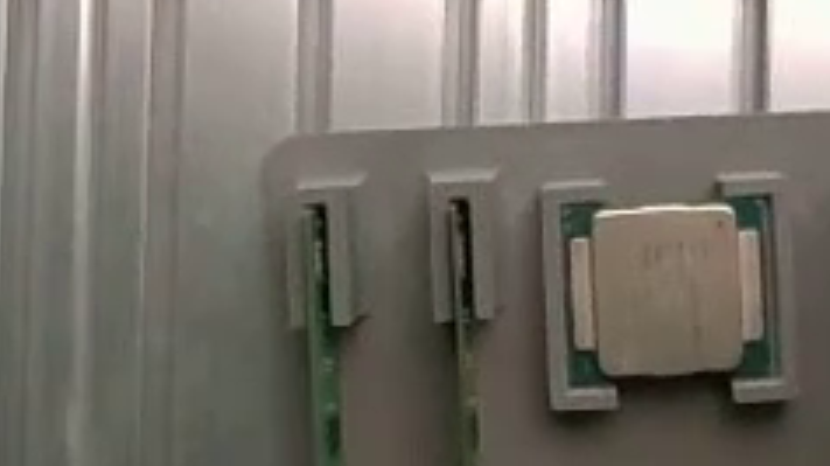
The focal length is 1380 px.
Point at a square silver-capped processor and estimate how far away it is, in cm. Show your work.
Position in the image: (663, 261)
Edge pixels: (662, 209), (674, 377)
Apparent size = √((674 - 662)² + (377 - 209)²) = 168 px
Actual size ≈ 4.3 cm
Distance from the camera = focal length × actual size / apparent size = 1380 × 4.3 / 168 = 35.3 cm
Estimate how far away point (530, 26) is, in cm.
38.1
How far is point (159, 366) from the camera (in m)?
0.373
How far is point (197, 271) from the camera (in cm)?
37.3
